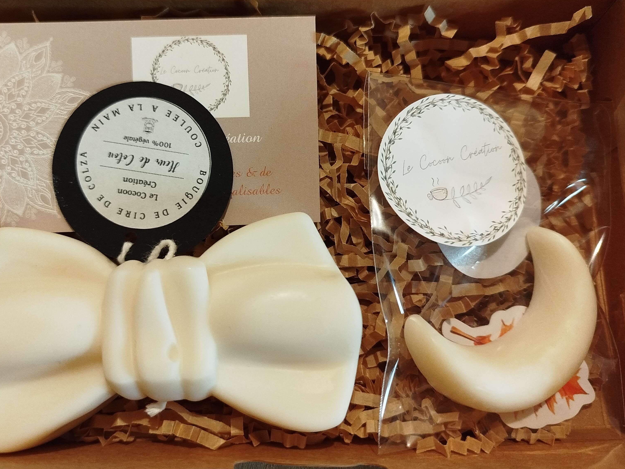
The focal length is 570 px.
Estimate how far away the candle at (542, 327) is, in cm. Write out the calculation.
Edge pixels: (431, 386), (589, 271)
Actual size ≈ 4.9 cm
Apparent size = √((589 − 431)² + (386 − 271)²) = 195 px
Depth = focal length × actual size / apparent size = 570 × 4.9 / 195 = 14.3 cm
